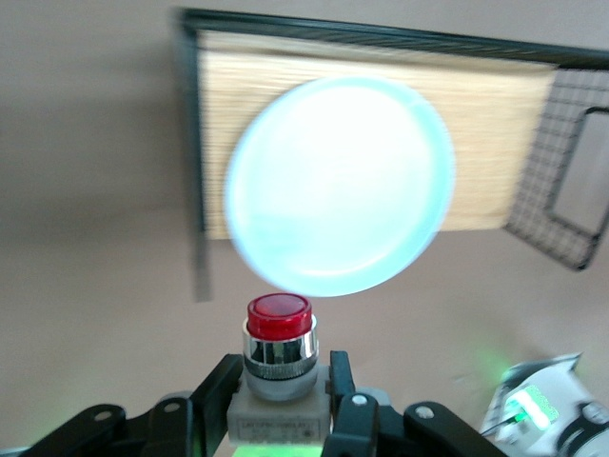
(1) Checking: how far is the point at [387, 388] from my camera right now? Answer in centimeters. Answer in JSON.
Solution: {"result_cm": 70.0}
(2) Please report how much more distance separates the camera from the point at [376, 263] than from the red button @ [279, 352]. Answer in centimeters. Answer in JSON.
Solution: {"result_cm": 22.6}
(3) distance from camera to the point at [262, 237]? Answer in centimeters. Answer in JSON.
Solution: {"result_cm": 30.8}
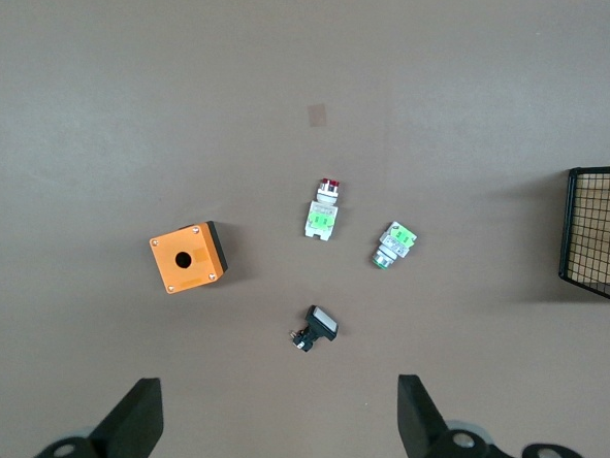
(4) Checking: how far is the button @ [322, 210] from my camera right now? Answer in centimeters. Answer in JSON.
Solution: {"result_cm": 54.0}
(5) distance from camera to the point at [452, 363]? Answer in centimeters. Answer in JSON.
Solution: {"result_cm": 58.9}
